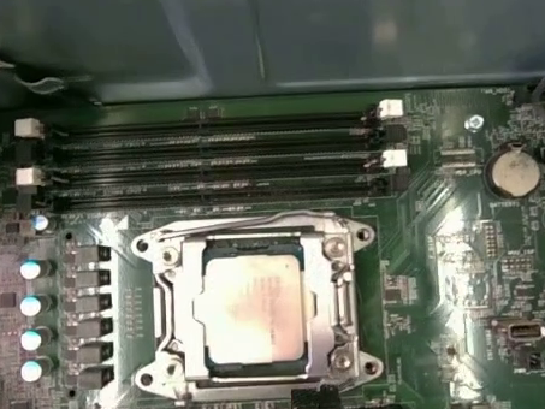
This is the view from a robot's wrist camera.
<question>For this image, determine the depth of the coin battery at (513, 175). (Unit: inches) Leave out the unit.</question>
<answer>7.8</answer>
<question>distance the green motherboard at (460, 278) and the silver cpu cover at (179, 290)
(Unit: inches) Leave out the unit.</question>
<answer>4.7</answer>
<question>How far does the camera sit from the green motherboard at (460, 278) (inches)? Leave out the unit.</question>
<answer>7.9</answer>
